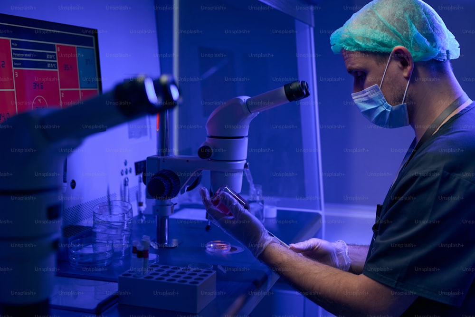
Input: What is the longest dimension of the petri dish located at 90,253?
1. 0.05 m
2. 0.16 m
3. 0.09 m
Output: 3
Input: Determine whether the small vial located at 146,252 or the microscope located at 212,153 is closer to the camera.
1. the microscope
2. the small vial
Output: 2
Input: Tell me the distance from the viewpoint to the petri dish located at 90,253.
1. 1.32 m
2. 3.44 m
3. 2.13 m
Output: 1
